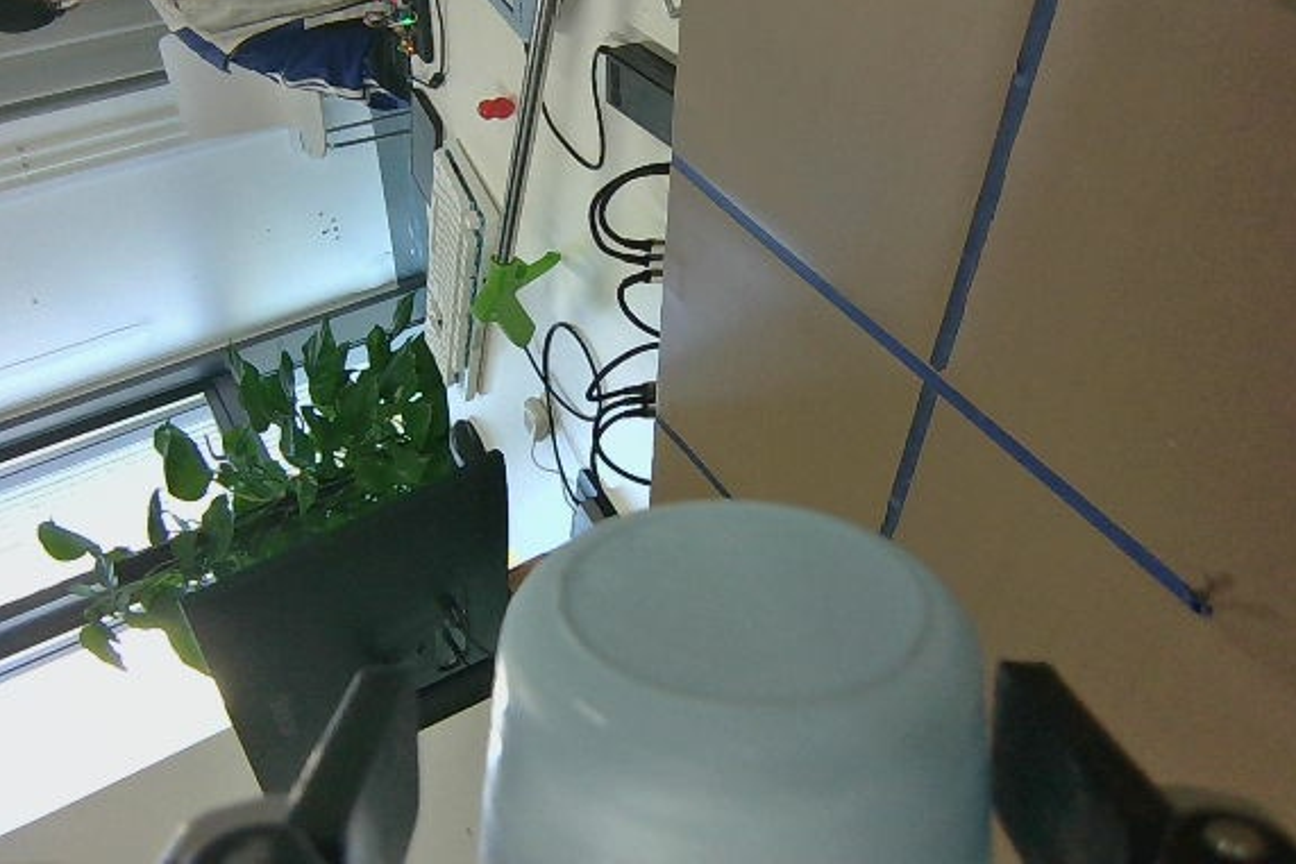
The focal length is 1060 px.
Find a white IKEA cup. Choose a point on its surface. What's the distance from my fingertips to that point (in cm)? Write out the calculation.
Where the fingertips would meet: at (697, 699), depth ≈ 16.0 cm
White IKEA cup: at (738, 681), depth ≈ 11.9 cm
Forward = object depth - fingertip depth = 11.9 - 16.0 = -4.1 cm
Right of the fingertips ≈ 0.2 cm
Down from the fingertips ≈ -1.7 cm
Distance = √(forward² + right² + down²) = √((-4.1)² + 0.2² + (-1.7)²) = 4.4 cm
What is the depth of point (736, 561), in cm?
13.9
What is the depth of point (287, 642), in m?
1.019
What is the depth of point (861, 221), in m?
0.542
